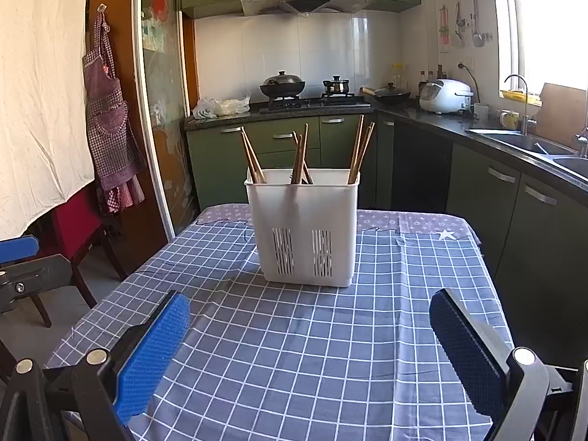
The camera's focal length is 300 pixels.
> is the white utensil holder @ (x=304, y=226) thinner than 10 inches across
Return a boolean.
true
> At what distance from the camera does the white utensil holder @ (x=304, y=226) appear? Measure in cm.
37.5
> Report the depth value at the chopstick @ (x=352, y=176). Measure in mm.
374
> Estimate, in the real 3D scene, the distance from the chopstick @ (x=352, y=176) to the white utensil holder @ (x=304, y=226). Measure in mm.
88
